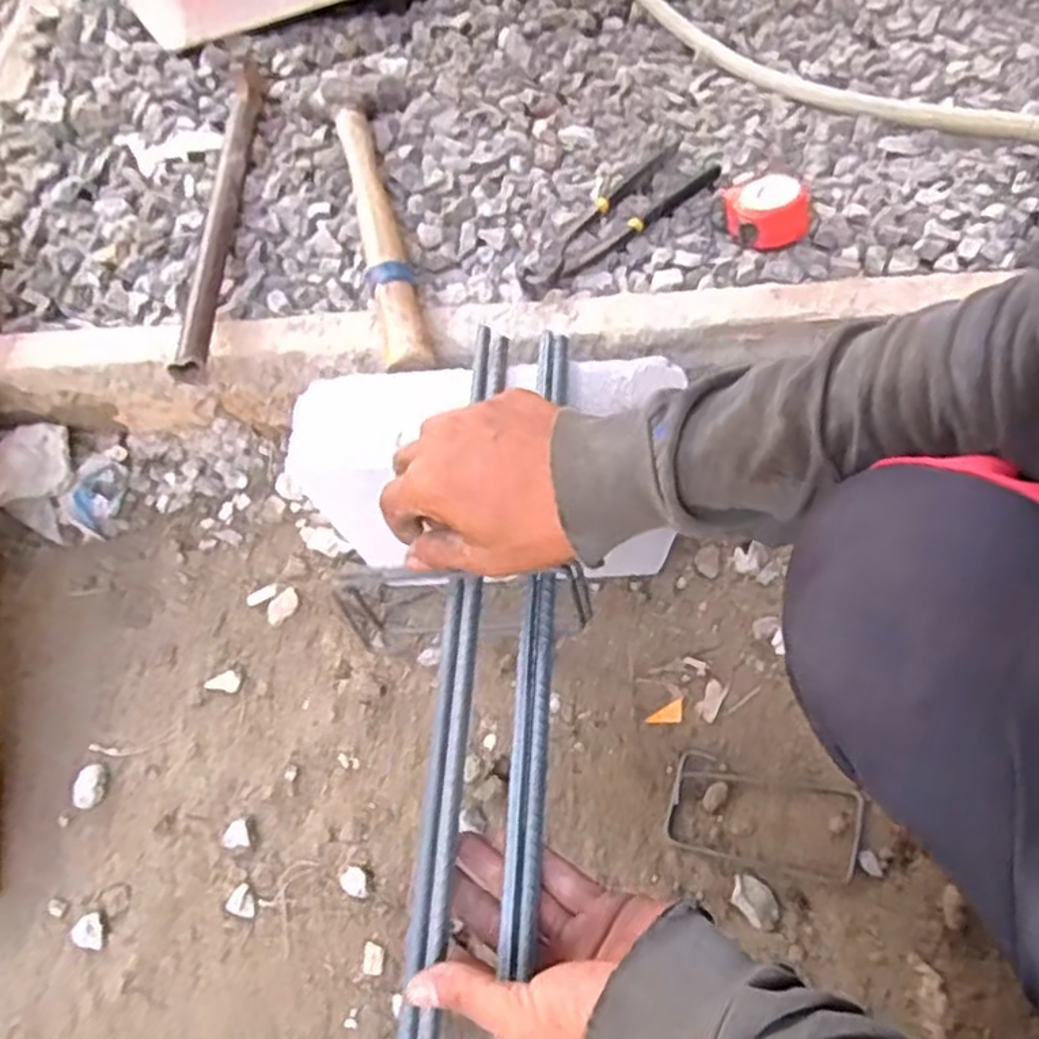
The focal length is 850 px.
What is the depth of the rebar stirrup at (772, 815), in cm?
64.2
